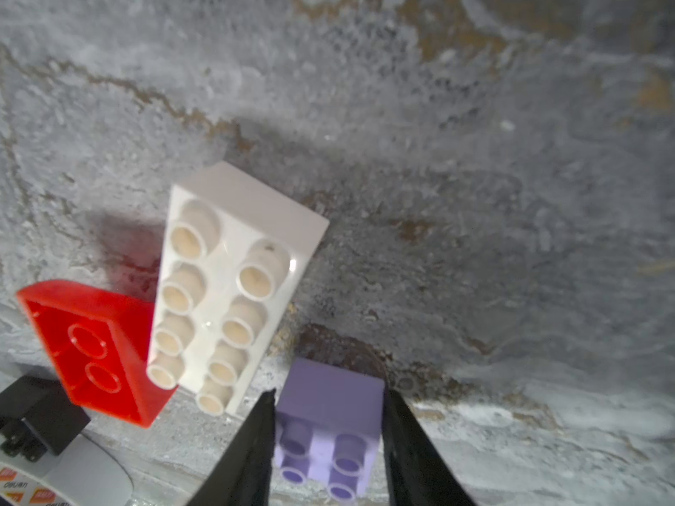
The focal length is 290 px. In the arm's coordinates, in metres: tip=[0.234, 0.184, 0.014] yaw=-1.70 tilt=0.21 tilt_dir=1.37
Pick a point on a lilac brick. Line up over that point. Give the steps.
Lilac brick: at (331, 400)
Spot straight below the gripper: (333, 408)
Offset right in the picture ~ 0.000 m
Offset up in the picture ~ 0.009 m
Picture right, in the arm's axes = (cos(yaw), sin(yaw)) = (cos(-1.70), sin(-1.70)) = (-0.129, -0.992)
Picture up, in the arm's axes = (-sin(yaw), cos(yaw)) = (0.992, -0.129)
Move = offset right * picture right + offset up * picture up = 0.000 * (-0.129, -0.992) + 0.009 * (0.992, -0.129) = (0.009, -0.001) m
New position = tip + move = (0.234, 0.184) + (0.009, -0.001) = (0.243, 0.183) m
Distance to move = sqrt(0.009**2 + (-0.001)**2) = 0.009 m
Already lined up (within 0.02 m)? 0.009 < 0.02, so yes
